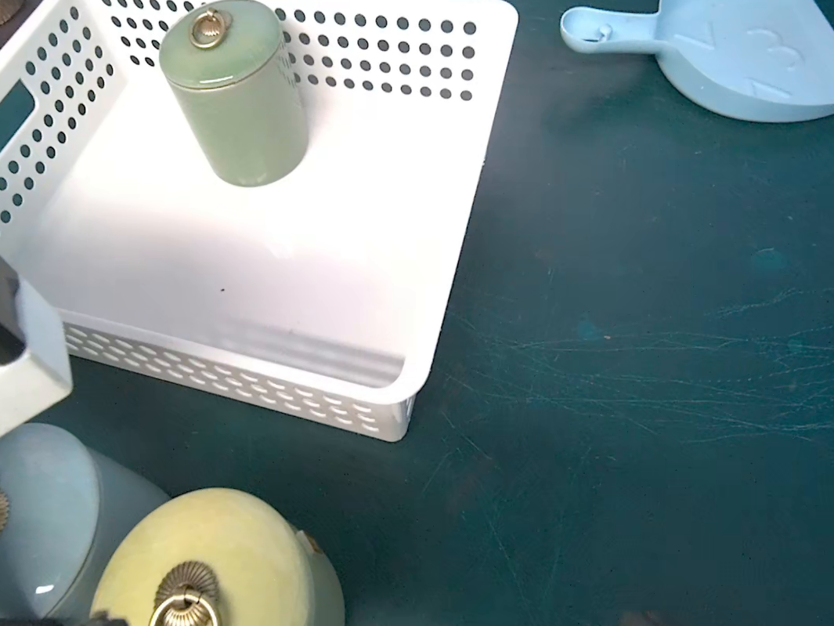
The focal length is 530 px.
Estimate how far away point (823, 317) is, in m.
0.306
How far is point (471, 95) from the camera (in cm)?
38.3
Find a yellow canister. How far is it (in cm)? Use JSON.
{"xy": [222, 585], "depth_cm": 18.6}
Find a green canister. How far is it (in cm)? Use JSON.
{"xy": [227, 73], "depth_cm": 32.1}
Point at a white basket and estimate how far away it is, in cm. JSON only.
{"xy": [274, 294], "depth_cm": 35.3}
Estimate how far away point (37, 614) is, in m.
0.201
